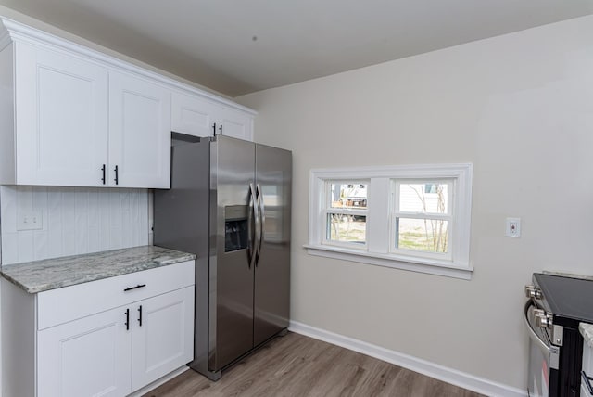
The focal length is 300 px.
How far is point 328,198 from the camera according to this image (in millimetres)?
2922

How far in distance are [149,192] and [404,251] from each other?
2237mm

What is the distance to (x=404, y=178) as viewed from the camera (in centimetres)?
244

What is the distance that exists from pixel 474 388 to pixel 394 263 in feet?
3.25

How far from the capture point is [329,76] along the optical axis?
110 inches

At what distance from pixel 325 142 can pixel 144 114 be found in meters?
1.53

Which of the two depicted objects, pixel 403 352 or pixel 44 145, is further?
pixel 403 352

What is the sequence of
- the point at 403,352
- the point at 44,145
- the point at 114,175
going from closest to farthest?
the point at 44,145
the point at 114,175
the point at 403,352

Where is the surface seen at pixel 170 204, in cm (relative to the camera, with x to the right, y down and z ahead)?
(-103, 5, 244)

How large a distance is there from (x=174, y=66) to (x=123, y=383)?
8.04ft

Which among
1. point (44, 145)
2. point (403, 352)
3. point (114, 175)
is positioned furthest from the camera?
point (403, 352)

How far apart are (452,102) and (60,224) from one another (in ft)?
9.63

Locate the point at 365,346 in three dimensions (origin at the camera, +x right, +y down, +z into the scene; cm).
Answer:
(60, 129, 260)

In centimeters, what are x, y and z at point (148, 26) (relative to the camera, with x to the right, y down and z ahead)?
(-99, -116, 201)

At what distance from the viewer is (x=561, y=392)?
1.20 metres

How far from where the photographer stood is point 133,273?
1.90 m

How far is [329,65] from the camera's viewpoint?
2576 mm

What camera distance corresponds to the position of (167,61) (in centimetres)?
255

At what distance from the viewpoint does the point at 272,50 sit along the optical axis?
2.32 metres

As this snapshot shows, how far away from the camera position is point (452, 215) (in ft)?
7.43

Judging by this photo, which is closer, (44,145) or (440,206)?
(44,145)

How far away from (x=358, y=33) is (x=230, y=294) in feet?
6.93
